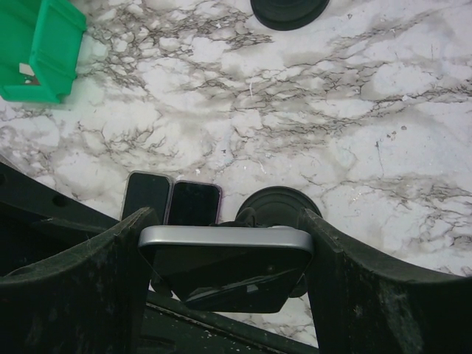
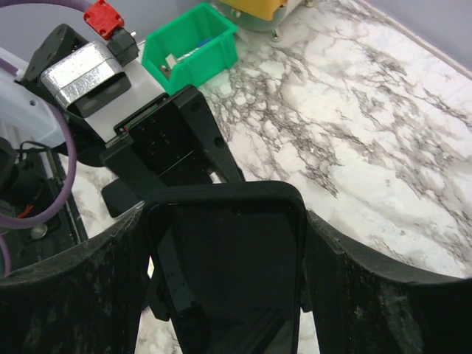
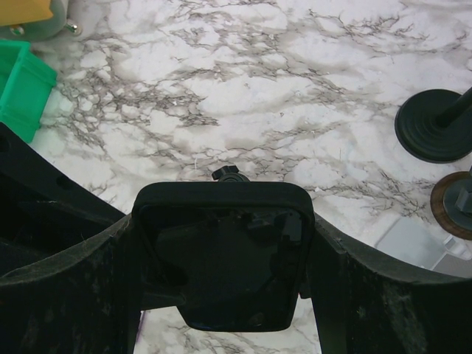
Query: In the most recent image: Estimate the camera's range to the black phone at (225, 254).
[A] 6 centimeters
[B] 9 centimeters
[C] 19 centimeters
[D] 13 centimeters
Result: [D] 13 centimeters
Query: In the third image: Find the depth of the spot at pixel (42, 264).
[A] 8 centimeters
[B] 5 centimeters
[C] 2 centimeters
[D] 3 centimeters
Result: [A] 8 centimeters
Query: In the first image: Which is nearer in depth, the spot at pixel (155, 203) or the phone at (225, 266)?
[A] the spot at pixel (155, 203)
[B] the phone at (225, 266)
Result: [B] the phone at (225, 266)
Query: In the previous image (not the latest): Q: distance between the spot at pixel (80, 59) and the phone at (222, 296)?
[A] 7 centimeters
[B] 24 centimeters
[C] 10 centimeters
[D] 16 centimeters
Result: [D] 16 centimeters
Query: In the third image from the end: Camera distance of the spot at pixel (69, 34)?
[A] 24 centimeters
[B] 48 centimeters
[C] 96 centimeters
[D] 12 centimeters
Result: [B] 48 centimeters
